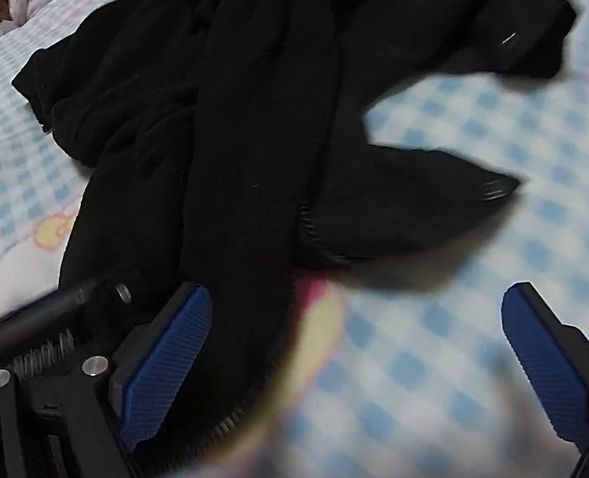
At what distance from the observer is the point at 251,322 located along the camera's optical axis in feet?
0.536

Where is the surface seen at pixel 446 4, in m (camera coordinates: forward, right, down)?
(0.224, 0.106, -0.168)

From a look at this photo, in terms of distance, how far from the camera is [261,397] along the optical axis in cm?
16.8

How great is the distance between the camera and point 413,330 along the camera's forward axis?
0.168m

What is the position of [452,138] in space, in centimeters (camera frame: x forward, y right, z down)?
(21.1, 9.4, -5.9)

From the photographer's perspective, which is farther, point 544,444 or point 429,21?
point 429,21

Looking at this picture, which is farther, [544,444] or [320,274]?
[320,274]

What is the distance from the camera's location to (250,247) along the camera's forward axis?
17.6cm

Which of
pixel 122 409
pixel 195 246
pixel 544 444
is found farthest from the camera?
pixel 195 246

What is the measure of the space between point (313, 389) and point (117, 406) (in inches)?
4.12

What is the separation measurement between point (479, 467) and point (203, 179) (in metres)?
0.190

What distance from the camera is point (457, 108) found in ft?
0.723

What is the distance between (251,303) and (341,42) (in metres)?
0.182

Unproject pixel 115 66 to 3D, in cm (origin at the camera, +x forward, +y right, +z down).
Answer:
(26.8, -15.0, -13.2)

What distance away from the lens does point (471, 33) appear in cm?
23.0

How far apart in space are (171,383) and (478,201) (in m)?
0.157

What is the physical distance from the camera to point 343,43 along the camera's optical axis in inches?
9.37

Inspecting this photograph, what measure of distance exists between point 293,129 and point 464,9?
16.1 cm

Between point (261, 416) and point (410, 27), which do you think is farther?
point (410, 27)

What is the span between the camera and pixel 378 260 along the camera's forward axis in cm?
18.7

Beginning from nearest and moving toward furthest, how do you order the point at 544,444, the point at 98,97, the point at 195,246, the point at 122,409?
the point at 122,409 < the point at 544,444 < the point at 195,246 < the point at 98,97

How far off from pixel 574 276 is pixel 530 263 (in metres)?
0.026

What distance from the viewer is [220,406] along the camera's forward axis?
0.152 m
